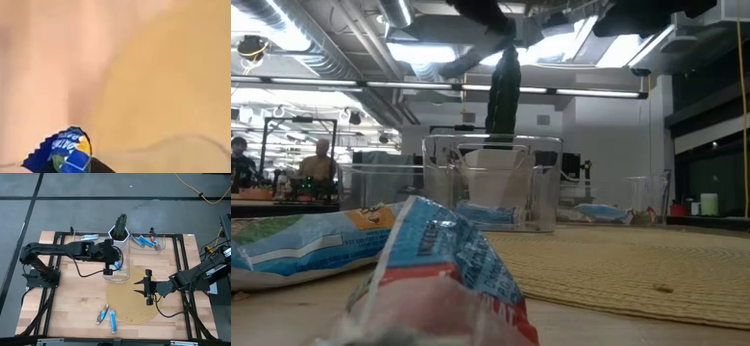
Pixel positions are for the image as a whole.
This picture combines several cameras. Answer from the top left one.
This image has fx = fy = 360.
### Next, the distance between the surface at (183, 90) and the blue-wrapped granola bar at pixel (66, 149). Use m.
About 0.320 m.

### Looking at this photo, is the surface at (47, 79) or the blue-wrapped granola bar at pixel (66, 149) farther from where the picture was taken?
My answer is the surface at (47, 79).

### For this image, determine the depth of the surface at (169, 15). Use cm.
Depth: 46.1 cm.

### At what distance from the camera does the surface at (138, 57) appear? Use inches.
It's roughly 17.4 in from the lens.

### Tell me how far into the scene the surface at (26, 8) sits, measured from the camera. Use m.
0.522 m from the camera.

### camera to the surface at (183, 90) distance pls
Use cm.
It's roughly 41.0 cm from the lens.

